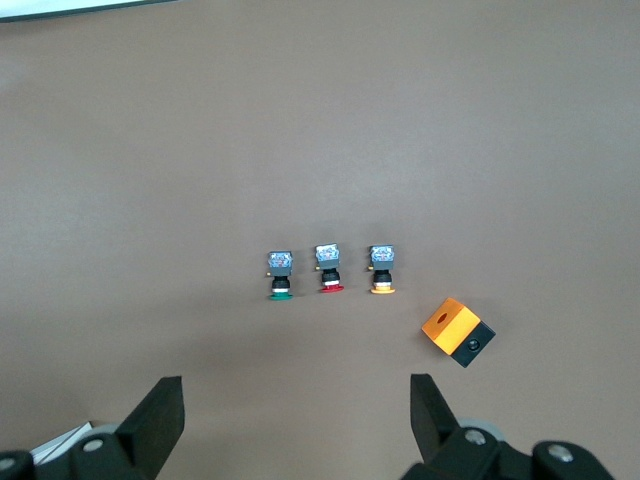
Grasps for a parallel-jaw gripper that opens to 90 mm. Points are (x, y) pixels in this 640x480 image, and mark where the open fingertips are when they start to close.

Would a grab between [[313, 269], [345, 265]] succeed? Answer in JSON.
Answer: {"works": true}

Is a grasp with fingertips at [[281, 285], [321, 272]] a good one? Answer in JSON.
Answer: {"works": false, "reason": "finger_hits_object"}

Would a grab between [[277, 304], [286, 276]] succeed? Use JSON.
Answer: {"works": false, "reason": "finger_hits_object"}

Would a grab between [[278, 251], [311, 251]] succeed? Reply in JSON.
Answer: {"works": false, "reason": "finger_hits_object"}

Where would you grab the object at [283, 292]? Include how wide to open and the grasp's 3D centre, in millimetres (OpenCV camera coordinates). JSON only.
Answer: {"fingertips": [[266, 274], [298, 274]], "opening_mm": 54, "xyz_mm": [-66, 55, 642]}

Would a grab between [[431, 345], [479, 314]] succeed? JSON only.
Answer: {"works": true}

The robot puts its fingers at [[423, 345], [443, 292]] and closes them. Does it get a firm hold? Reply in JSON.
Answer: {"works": false, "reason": "slips"}

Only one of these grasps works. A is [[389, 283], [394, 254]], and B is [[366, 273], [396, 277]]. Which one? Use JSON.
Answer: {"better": "B", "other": "finger_hits_object"}

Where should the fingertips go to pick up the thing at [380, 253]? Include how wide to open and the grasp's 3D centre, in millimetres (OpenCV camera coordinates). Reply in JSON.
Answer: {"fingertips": [[364, 269], [396, 267]], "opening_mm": 53, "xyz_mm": [96, 44, 640]}

